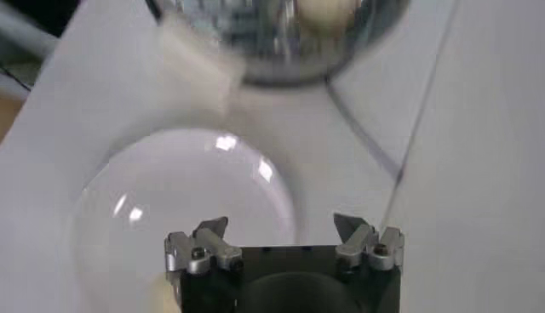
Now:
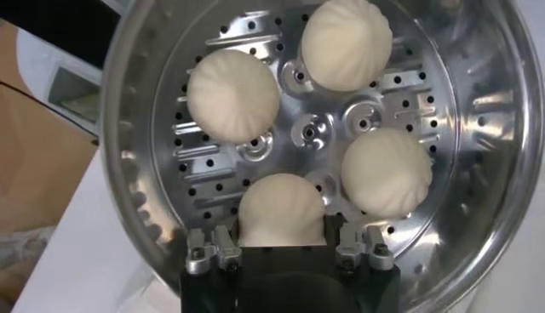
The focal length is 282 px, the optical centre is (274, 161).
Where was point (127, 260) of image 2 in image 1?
[100, 138]
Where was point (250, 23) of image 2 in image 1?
out of view
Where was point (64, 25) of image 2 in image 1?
out of view
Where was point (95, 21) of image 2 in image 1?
out of view
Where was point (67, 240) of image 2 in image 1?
[32, 121]
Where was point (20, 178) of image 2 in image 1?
out of view
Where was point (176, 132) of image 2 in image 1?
out of view
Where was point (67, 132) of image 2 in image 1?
out of view
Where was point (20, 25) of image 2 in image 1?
out of view
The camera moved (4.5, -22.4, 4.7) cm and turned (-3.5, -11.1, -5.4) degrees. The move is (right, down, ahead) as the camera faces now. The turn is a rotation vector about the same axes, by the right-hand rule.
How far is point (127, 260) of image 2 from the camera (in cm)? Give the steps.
Match in image 1: (100, 138)
Lens distortion: small
Without the rotation = (100, 138) rotated by (3.5, 11.1, 5.4) degrees = (170, 111)
Disparity in y = 111 - 260 = -149 px
Pixels from centre = 111 - 161 = -50 px
Depth = (focal length · move down - pixels from centre · move ahead) / disparity = (282 · (-22.4) - (-50) · 4.7) / (-149) = (-6316.8 - (-235)) / (-149) = -6081.8 / (-149) = 40.8 cm
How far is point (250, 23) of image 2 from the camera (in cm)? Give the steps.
Match in image 1: out of view, so can't triangulate
Depth by eye ≈ 25.3 cm
